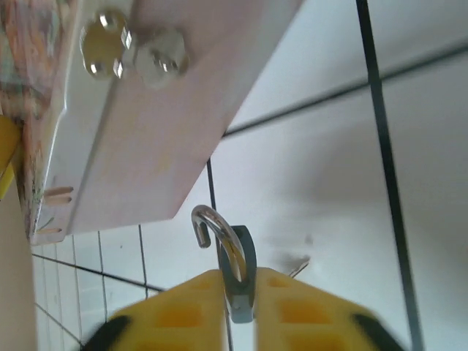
What is the distance between the camera and the padlock at (240, 274)?
A) 10 centimeters
B) 19 centimeters
C) 78 centimeters
D) 39 centimeters
A
